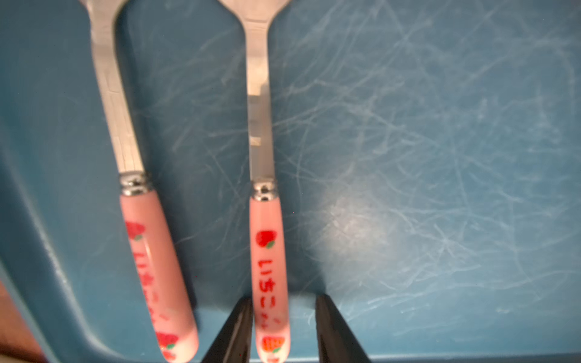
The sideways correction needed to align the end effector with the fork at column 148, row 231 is 4.9 cm left.
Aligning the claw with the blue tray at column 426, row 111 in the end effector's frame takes 4.8 cm right and 7.8 cm up.
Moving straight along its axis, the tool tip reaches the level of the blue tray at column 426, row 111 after 1.0 cm.
